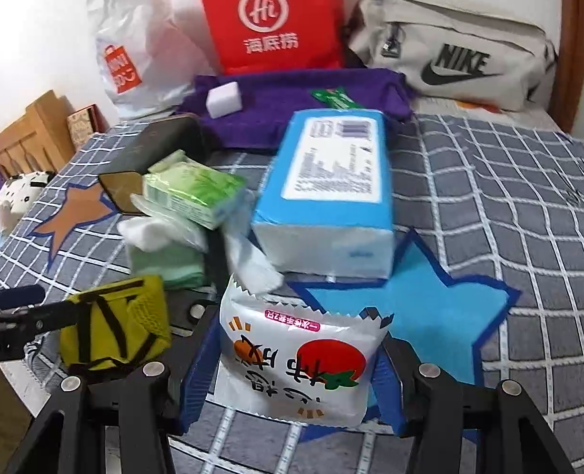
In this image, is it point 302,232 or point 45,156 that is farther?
point 45,156

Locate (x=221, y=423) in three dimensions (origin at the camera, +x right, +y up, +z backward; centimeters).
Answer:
(-4.3, -11.4, -15.0)

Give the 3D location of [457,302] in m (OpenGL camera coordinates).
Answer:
(0.111, -0.044, -0.172)

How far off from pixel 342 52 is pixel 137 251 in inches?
17.53

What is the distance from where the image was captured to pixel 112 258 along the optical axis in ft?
0.85

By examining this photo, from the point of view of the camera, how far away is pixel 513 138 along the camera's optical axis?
0.987 ft

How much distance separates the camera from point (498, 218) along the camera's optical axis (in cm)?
20.7

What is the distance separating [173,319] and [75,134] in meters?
0.97

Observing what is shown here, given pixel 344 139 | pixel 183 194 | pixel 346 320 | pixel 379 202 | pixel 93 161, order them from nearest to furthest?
pixel 346 320 → pixel 379 202 → pixel 183 194 → pixel 344 139 → pixel 93 161

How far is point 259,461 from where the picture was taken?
12.9 centimetres

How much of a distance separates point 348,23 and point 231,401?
576mm

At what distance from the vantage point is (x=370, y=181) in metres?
0.19

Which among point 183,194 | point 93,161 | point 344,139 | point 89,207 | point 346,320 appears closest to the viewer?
point 346,320

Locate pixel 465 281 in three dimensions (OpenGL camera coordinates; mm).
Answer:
(122, -31, -179)

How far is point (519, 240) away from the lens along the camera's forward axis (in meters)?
0.19

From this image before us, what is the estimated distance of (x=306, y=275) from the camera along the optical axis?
0.21 m

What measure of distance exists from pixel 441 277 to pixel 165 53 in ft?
1.77

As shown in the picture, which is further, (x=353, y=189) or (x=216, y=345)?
(x=353, y=189)

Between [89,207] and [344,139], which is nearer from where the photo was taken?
[344,139]

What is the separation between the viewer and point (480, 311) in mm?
161

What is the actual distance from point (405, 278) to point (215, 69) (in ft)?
1.79

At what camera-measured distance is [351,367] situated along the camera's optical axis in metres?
0.09

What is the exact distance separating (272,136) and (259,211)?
15.5cm
